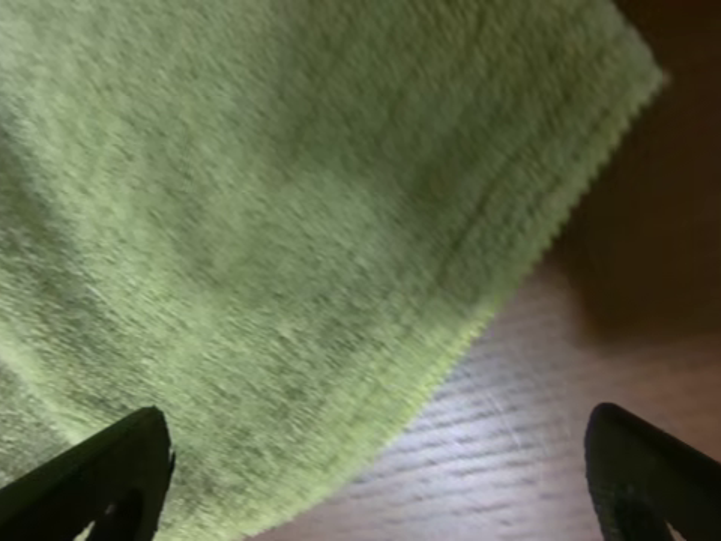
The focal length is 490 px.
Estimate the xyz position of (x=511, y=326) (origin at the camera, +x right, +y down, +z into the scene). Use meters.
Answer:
(0.035, 0.013, 0.112)

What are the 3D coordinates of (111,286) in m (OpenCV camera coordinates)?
(-0.067, 0.004, 0.132)

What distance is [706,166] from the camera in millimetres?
93

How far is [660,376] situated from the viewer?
108mm

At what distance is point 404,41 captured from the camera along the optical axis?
0.324 ft

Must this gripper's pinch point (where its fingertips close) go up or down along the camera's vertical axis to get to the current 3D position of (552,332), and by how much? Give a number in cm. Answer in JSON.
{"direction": "up", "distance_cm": 2.0}

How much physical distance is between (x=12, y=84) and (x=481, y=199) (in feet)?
0.39

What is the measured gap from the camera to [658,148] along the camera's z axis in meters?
0.09

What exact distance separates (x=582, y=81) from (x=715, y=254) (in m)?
0.04

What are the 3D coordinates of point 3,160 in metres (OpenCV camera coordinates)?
(-0.094, -0.029, 0.128)

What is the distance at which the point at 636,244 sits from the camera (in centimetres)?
10.0

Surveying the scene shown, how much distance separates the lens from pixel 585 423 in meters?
0.12

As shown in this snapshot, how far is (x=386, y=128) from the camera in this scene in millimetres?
105

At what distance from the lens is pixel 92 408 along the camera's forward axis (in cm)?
14.5

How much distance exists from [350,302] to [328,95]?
48 mm

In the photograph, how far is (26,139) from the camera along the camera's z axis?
0.12m

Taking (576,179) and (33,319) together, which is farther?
(33,319)

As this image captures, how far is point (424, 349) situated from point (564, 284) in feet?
0.12

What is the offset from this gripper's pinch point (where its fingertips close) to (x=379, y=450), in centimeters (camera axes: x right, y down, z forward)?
(0.3, 1.3, 3.5)

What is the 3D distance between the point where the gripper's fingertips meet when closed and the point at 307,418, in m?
0.04

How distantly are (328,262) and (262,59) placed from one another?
47mm

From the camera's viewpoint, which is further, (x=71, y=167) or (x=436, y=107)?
(x=71, y=167)

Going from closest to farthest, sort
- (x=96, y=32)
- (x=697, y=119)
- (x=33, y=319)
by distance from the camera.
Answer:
(x=697, y=119) < (x=96, y=32) < (x=33, y=319)

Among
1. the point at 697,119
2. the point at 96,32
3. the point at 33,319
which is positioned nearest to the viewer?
the point at 697,119

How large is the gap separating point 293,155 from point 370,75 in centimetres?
2.4

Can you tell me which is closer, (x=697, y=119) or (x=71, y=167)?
(x=697, y=119)

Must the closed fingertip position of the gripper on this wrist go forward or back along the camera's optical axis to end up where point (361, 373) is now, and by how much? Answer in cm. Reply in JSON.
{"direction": "forward", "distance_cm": 2.9}
